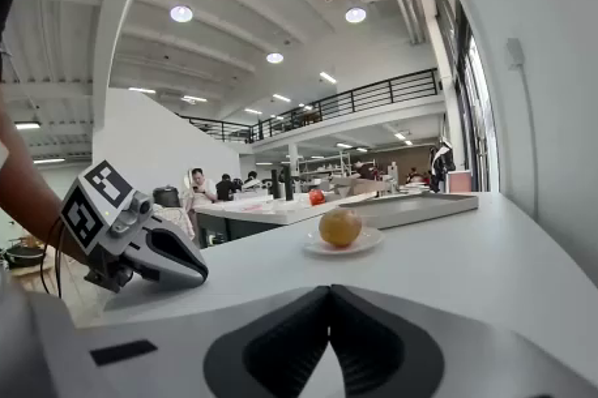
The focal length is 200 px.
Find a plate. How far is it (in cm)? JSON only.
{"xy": [370, 236], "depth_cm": 35.6}
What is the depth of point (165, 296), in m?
0.177
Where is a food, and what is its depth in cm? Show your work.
Pixel: (341, 225)
Edges: (319, 228), (361, 228)
Apparent size = 361 − 319 = 42 px
Actual size ≈ 7.0 cm
Distance from the camera = focal length × actual size ÷ apparent size = 200 × 7.0 ÷ 42 = 33.3 cm
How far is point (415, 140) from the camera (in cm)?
669.3
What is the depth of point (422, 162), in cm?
670.2
